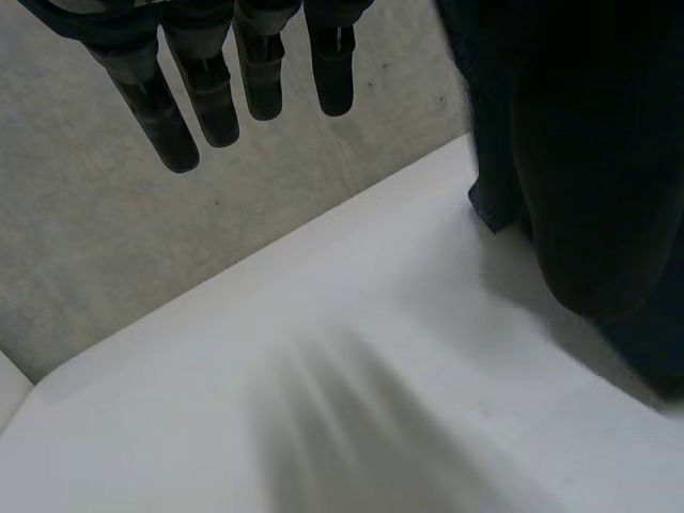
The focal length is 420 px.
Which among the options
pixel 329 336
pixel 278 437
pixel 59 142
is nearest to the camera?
pixel 278 437

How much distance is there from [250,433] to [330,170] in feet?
1.640

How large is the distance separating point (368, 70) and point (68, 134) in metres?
0.448

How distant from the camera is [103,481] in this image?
29.6 centimetres

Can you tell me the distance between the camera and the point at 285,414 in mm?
273

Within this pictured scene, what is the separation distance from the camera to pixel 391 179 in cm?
70.5

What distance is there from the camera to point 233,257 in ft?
2.207

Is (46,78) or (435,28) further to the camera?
(435,28)

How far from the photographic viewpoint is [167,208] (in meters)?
0.623

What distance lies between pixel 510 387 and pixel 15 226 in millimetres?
643

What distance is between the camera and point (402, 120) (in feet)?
2.354

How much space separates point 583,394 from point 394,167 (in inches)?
22.90

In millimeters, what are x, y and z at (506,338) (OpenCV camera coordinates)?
(97, 46, 249)

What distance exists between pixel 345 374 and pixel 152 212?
0.462m

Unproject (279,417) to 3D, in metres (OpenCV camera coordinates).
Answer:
(-0.042, 0.103, 0.273)

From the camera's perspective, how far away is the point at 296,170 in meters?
0.676

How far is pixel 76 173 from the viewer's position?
57.3cm

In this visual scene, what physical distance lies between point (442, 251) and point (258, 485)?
240 mm

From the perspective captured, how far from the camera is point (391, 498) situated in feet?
0.621

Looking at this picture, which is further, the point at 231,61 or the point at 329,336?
the point at 231,61

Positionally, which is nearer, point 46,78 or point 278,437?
point 278,437

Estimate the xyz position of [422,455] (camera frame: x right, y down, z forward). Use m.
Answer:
(0.038, 0.095, 0.202)

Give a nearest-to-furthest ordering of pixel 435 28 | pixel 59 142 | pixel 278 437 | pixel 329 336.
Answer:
pixel 278 437
pixel 329 336
pixel 59 142
pixel 435 28
